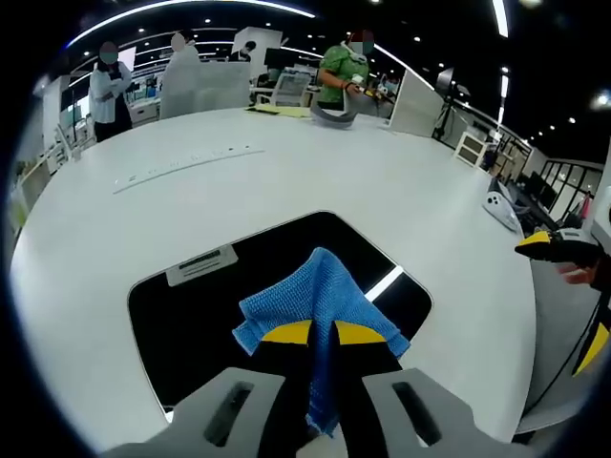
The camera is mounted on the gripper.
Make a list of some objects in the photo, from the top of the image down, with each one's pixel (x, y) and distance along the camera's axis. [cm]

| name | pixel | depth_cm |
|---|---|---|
| white office chair | [289, 90] | 208.1 |
| gray curved object | [320, 115] | 60.5 |

